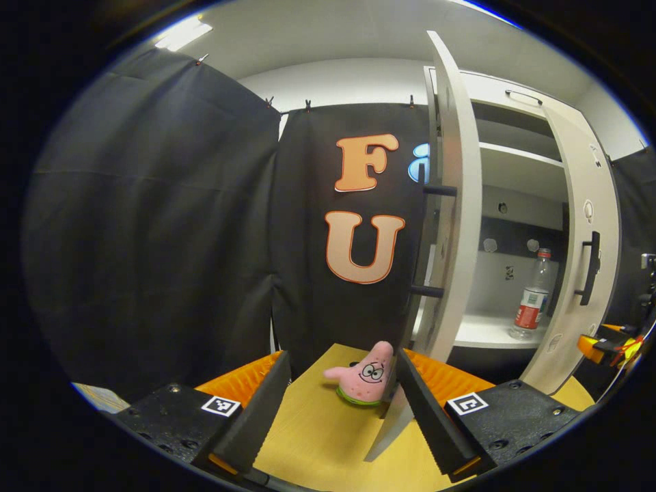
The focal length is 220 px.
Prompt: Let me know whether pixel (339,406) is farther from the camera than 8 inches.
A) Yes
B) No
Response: A

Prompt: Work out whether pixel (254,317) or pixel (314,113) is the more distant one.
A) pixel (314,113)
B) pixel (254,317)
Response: A

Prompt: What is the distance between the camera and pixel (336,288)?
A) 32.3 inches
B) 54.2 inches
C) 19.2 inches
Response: A

